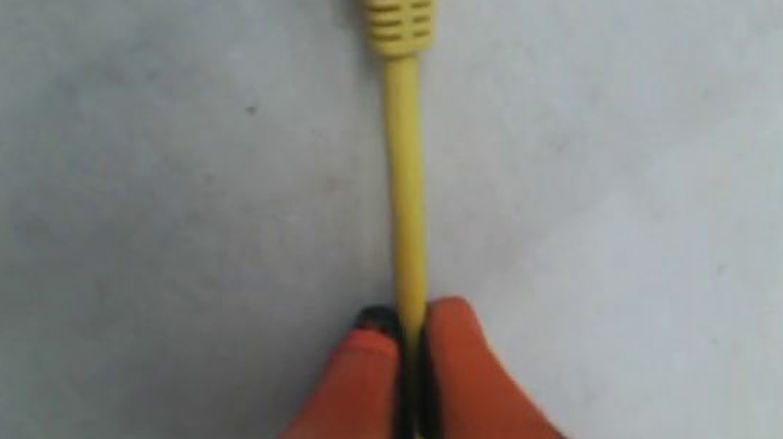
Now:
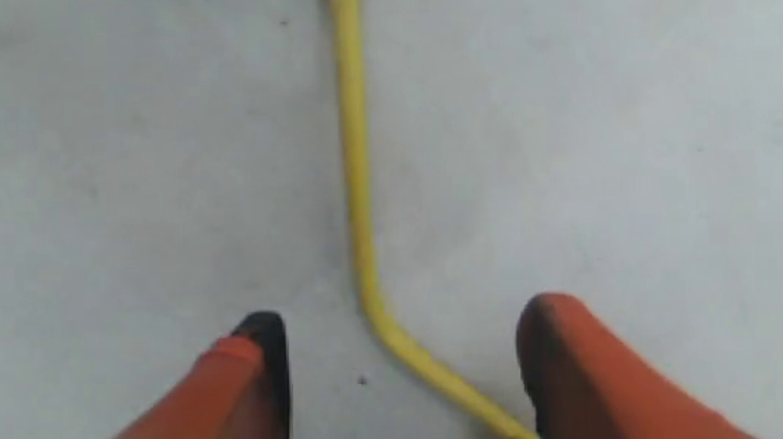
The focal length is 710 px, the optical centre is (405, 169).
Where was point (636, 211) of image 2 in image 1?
[655, 335]
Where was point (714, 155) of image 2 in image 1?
[744, 274]
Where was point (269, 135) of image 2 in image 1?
[236, 241]
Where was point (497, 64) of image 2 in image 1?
[524, 165]
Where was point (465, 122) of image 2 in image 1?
[479, 231]
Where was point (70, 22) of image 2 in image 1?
out of view
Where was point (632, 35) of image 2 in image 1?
[676, 139]
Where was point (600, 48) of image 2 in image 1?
[640, 152]
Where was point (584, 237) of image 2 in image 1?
[595, 364]
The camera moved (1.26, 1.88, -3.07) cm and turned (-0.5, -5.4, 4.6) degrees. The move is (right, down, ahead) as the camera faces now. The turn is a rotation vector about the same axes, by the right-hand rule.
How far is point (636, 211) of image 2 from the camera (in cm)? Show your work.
Match in image 1: (655, 335)
Lens distortion: small
Corrected for the turn = (655, 335) rotated by (0.5, 5.4, -4.6) degrees = (745, 311)
Parallax in x = 745 - 636 = 109 px
Pixels from centre = 745 - 405 = 340 px
Depth = (focal length * move right - pixels from centre * move ahead) / parallax = (710 * 1.26 - 340 * (-3.07)) / 109 = (894.6 - (-1043.8)) / 109 = 1938.4 / 109 = 17.8 cm
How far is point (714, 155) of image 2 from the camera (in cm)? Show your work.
Match in image 1: (744, 274)
Lens distortion: small
Corrected for the turn = (744, 274) rotated by (0.5, 5.4, -4.6) degrees = (837, 241)
Parallax in x = 837 - 714 = 123 px
Pixels from centre = 837 - 405 = 432 px
Depth = (focal length * move right - pixels from centre * move ahead) / parallax = (710 * 1.26 - 432 * (-3.07)) / 123 = (894.6 - (-1326.24)) / 123 = 2220.84 / 123 = 18.1 cm
